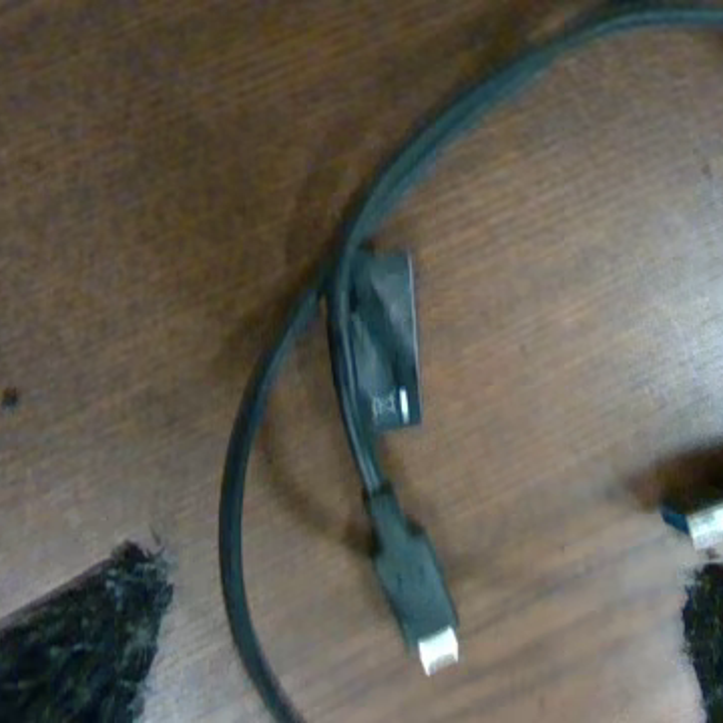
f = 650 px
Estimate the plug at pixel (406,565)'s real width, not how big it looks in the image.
0.012 m

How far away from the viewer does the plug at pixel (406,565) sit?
0.132 m

